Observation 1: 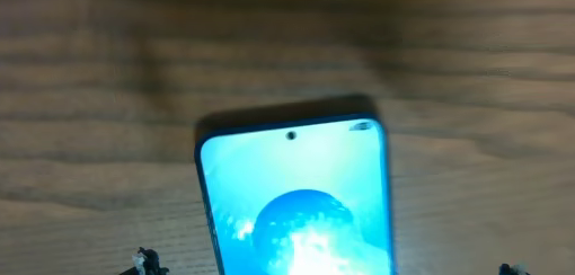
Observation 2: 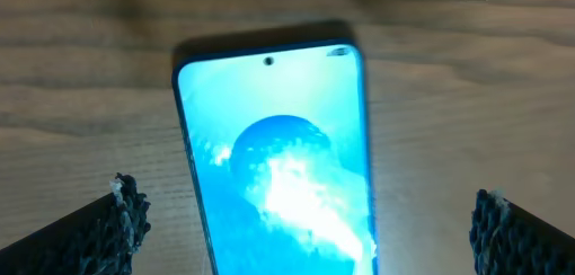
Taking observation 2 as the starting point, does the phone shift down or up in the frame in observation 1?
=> down
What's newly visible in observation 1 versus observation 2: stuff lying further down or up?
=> up
